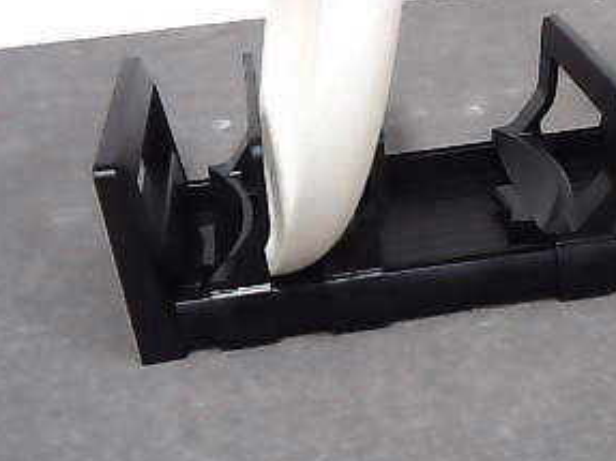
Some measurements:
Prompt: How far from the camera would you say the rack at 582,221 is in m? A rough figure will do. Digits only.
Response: 0.37

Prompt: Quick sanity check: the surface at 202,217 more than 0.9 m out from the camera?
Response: no

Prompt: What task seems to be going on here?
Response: Placing a plate in a rack

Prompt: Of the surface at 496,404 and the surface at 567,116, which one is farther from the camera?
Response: surface at 567,116

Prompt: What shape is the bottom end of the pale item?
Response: It is rounded and curves up toward one side.

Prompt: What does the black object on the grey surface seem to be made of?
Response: Plastic, by the look of it

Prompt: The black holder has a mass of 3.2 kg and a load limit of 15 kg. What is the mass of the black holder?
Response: 3.2 kg

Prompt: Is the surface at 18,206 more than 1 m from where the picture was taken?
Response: no

